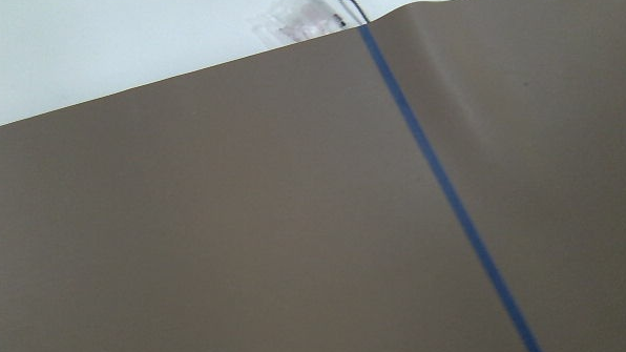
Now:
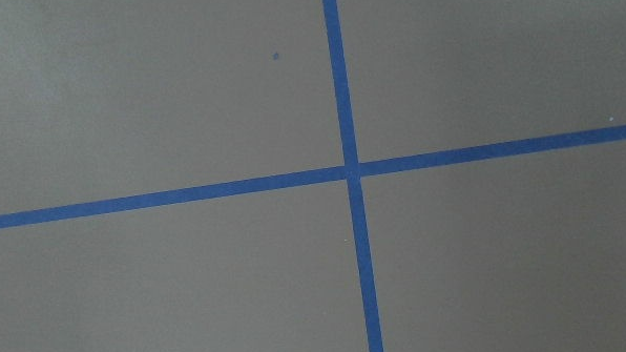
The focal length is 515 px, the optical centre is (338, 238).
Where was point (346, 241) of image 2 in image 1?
out of view
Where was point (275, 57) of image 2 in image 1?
out of view
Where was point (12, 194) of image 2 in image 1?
out of view
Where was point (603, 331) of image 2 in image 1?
out of view
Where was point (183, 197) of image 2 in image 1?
out of view
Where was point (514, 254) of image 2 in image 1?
out of view
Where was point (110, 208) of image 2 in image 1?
out of view
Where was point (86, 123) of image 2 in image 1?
out of view
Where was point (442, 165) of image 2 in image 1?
out of view
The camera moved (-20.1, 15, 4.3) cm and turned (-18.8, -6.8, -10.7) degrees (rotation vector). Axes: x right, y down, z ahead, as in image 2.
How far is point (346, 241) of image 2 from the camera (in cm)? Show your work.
Same point in image 1: out of view, so can't triangulate
Depth: about 36.4 cm
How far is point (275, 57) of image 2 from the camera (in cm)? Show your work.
Same point in image 1: out of view, so can't triangulate
Depth: about 37.3 cm
